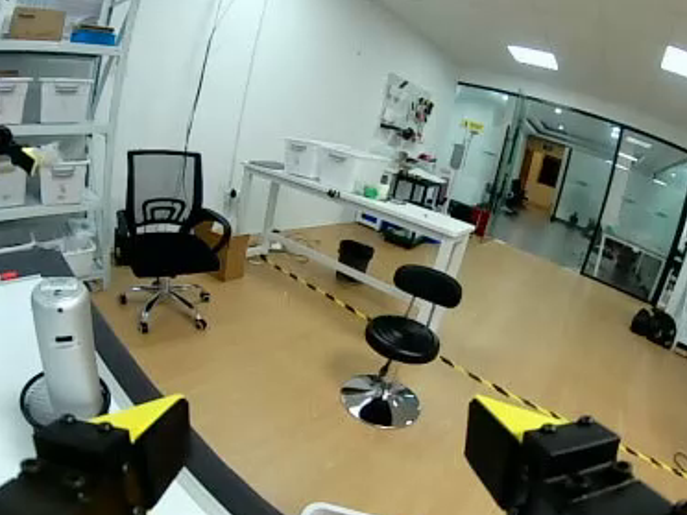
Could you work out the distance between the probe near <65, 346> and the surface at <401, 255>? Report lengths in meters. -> 3.79
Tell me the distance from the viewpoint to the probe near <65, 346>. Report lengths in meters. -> 0.24
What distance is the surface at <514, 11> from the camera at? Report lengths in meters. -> 3.08
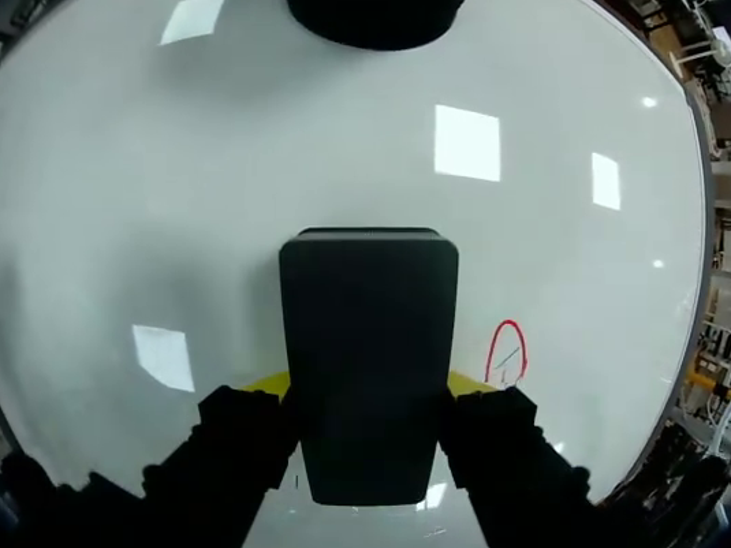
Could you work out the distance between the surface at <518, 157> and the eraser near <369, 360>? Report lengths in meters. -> 0.11
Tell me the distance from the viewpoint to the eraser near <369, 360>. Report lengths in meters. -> 0.09
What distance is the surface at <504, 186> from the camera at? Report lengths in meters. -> 0.11
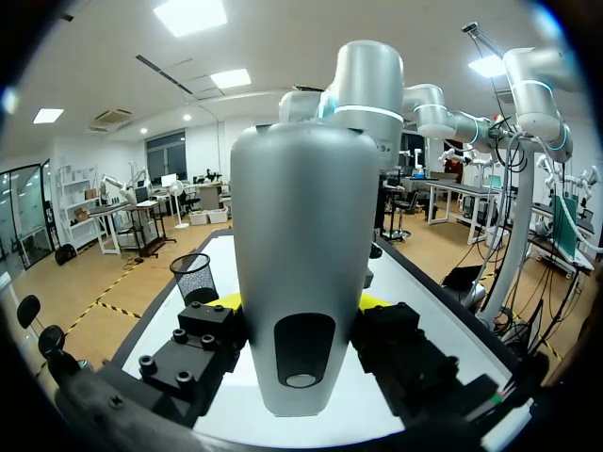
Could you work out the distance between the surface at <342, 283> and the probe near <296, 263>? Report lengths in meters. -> 0.02
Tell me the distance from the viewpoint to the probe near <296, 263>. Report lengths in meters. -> 0.07
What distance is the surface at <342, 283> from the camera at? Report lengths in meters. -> 0.07
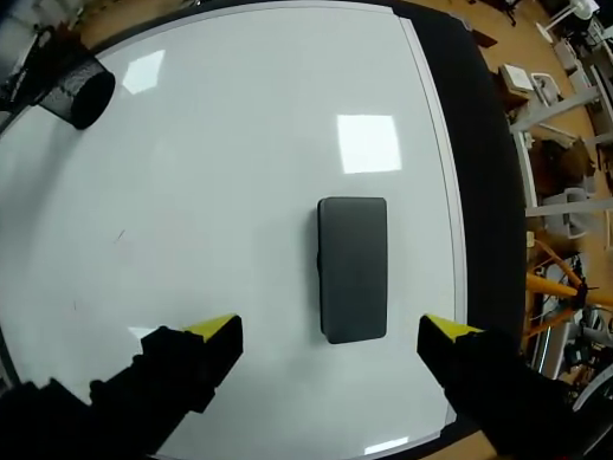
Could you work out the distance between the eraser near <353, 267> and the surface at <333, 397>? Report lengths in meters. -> 0.15
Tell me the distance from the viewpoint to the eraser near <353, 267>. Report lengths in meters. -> 0.17
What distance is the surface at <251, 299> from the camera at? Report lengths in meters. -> 0.21
